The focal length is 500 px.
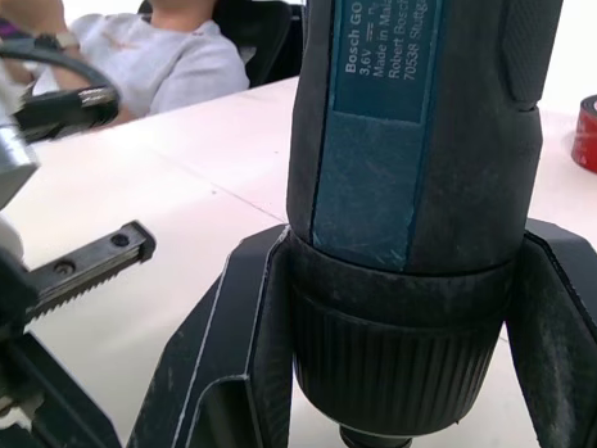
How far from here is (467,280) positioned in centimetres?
7.1

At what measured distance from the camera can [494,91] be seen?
0.06m

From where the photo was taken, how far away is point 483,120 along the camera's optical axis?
0.06 m

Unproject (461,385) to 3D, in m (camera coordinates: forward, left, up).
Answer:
(0.082, -0.027, -0.027)

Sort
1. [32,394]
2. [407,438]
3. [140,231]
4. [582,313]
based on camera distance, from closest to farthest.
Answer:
[582,313], [407,438], [32,394], [140,231]

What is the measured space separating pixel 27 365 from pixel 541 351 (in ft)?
0.39

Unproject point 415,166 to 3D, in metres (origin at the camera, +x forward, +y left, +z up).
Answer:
(0.066, -0.015, 0.008)

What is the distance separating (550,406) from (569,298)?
0.054 ft

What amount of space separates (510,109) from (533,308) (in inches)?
1.19

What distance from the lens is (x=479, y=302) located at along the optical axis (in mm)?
74

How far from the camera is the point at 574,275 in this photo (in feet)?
0.22

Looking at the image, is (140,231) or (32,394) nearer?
(32,394)

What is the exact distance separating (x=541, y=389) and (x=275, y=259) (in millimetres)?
44

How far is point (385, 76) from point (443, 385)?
4.9 centimetres

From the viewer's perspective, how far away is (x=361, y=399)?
0.08 metres

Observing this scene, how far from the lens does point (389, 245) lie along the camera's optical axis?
0.230 feet

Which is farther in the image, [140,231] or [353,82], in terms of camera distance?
[140,231]

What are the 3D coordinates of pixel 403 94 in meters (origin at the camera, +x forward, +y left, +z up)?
(0.064, -0.014, 0.017)

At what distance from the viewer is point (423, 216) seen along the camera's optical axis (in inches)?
2.67

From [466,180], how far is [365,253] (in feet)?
0.06

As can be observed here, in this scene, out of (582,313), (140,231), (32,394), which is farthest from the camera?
(140,231)

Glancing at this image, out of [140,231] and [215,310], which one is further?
[140,231]

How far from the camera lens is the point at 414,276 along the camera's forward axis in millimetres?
70
